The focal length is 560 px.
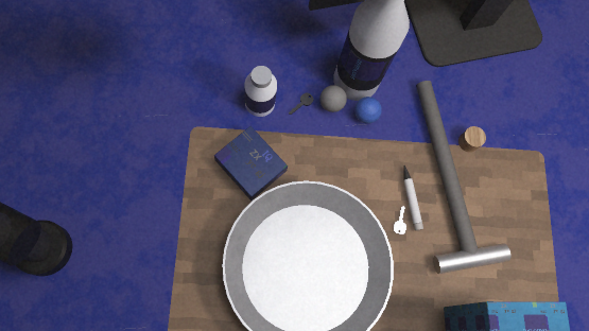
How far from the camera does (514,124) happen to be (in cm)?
92.4

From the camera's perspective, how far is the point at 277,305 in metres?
0.809

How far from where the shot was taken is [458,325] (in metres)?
0.770

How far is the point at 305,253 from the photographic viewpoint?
2.733 feet

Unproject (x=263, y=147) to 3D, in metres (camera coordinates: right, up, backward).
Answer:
(-0.046, 0.027, -0.847)

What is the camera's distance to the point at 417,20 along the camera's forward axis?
955mm

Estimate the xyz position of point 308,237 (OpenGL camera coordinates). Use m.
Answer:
(0.021, -0.106, -0.840)

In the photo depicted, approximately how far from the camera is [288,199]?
0.839 metres

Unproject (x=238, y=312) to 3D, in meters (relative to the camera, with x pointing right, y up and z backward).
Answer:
(-0.076, -0.198, -0.763)

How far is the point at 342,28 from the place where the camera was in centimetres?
95.0

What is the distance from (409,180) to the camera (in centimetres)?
86.7

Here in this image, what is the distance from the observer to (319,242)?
83.9 centimetres
